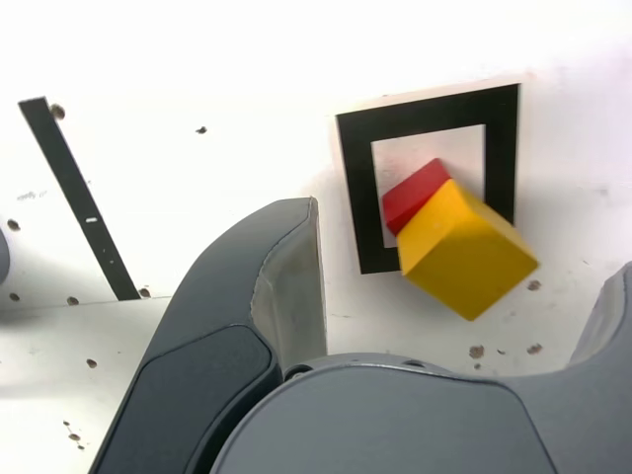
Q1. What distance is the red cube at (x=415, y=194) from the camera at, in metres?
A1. 0.20 metres

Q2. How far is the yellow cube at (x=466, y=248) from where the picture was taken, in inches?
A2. 6 inches

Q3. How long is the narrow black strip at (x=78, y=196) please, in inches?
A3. 6 inches

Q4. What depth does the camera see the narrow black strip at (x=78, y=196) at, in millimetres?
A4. 258 millimetres

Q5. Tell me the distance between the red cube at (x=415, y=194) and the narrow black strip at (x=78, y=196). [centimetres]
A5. 22 centimetres

